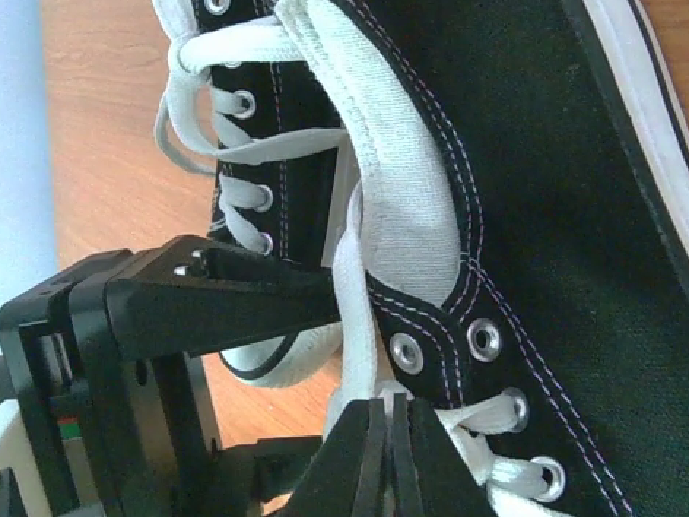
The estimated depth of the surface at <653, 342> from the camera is 4.3 in.
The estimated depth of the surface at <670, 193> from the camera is 4.3 in.
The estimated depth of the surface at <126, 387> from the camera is 5.7 in.
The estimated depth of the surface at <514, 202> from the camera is 4.9 in.
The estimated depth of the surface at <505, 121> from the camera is 4.8 in.
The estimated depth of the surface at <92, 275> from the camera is 6.4 in.
